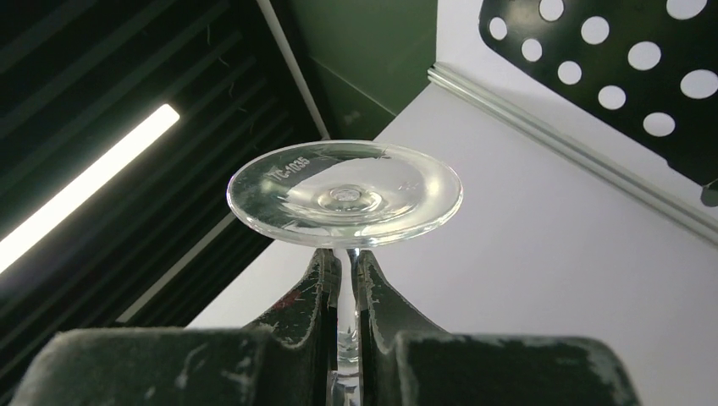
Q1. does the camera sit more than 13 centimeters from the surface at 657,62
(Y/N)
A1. Y.

